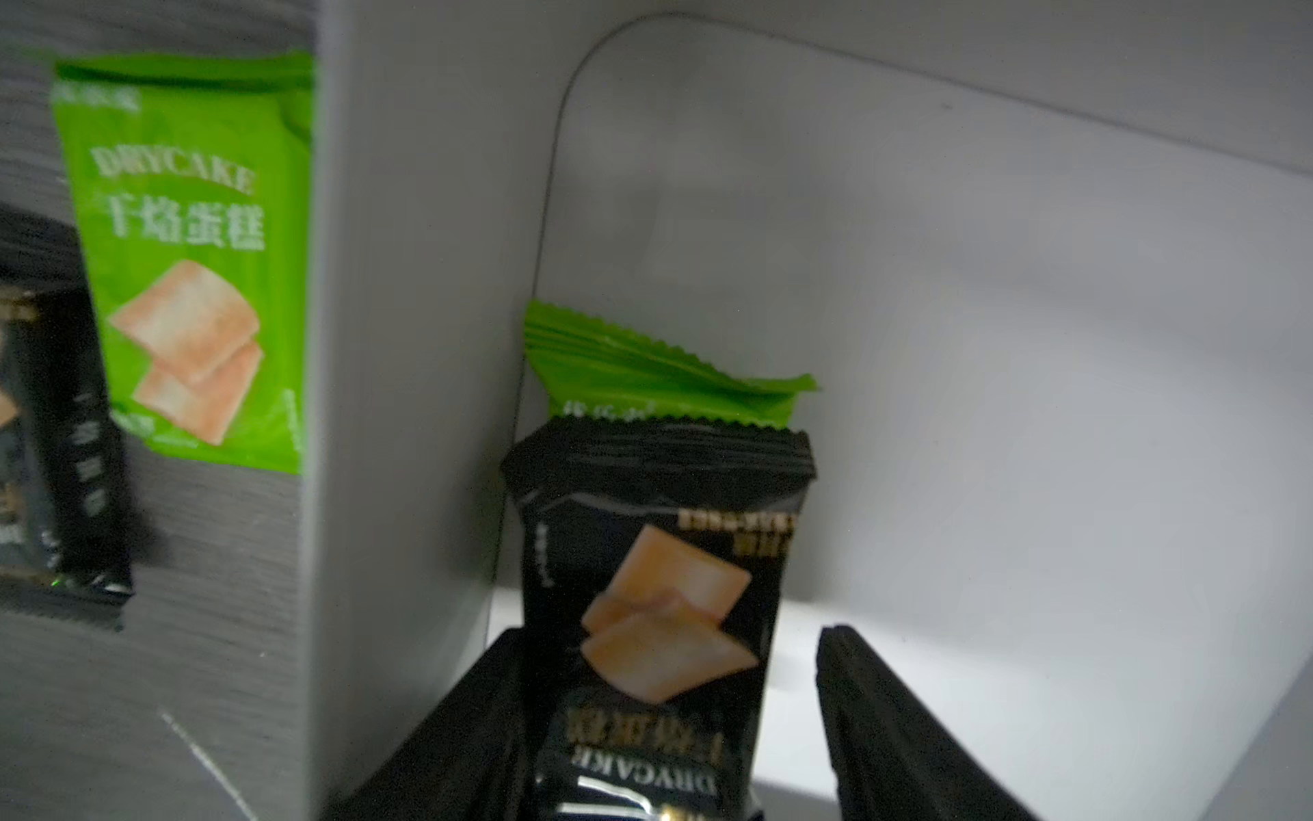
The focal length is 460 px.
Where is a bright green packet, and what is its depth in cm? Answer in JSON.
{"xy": [184, 135], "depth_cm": 7.8}
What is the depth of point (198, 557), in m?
0.115
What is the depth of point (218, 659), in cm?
12.2
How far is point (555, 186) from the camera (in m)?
0.087
